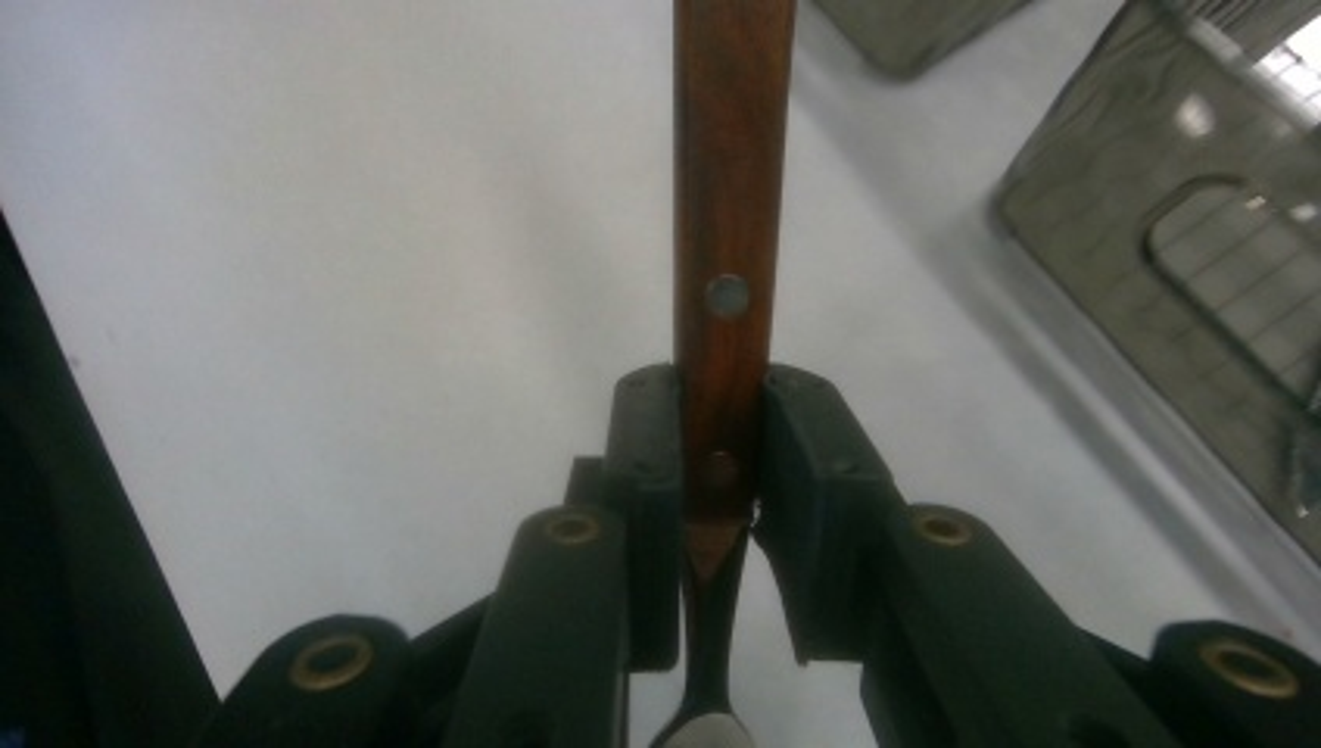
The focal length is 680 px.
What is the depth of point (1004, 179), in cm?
18.1
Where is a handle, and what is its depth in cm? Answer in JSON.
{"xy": [730, 235], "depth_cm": 8.0}
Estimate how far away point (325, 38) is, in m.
0.222
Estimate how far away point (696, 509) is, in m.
0.091
